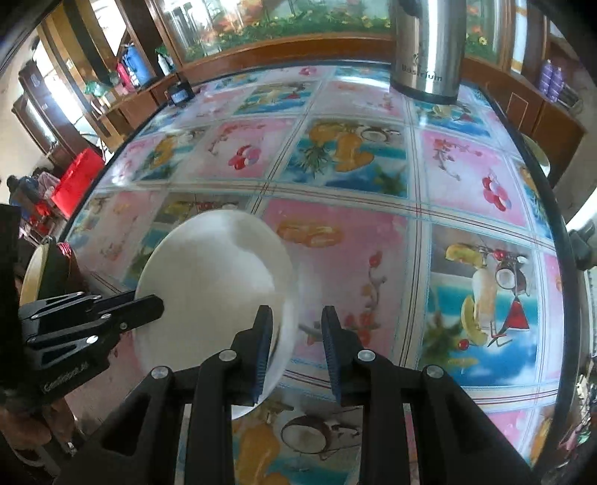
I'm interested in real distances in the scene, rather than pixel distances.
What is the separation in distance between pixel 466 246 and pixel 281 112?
291mm

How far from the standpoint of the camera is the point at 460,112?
24.1cm

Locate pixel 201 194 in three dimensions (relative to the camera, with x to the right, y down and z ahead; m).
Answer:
(-0.105, -0.064, 0.234)

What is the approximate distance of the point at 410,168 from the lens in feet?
0.657

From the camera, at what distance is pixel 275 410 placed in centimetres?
12.7

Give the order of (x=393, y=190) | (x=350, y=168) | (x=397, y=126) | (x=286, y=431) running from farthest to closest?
(x=397, y=126) → (x=350, y=168) → (x=393, y=190) → (x=286, y=431)

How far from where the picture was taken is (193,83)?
0.488 m

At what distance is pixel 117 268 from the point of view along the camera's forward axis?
0.214 metres

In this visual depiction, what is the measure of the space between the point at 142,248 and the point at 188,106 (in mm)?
383

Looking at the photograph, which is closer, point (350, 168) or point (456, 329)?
point (456, 329)

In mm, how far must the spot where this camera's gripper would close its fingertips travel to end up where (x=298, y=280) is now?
42

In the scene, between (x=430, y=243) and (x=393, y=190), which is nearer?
(x=430, y=243)

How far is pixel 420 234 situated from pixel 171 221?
247mm

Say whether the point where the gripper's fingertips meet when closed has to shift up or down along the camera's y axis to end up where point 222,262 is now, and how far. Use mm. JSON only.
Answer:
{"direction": "up", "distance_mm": 30}

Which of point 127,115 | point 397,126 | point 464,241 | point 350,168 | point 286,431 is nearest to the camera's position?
point 286,431

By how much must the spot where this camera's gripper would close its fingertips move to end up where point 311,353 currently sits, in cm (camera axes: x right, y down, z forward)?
(0.9, 3.1, 1.3)

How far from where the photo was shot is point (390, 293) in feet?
0.494

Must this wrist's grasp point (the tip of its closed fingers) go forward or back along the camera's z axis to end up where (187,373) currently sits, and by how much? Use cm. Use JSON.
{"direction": "back", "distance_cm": 5.9}

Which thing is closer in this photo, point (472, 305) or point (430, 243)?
point (472, 305)

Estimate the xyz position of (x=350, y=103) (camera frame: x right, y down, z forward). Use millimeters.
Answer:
(79, -217, 276)

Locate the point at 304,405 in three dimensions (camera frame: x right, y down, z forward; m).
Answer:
(0.005, 0.100, 0.126)

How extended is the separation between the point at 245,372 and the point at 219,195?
0.643 ft

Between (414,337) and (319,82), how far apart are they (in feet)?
1.354

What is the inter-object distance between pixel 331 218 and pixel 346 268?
0.047 m

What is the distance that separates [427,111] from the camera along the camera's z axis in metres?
0.248

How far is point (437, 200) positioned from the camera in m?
0.178

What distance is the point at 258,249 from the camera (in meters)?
0.138
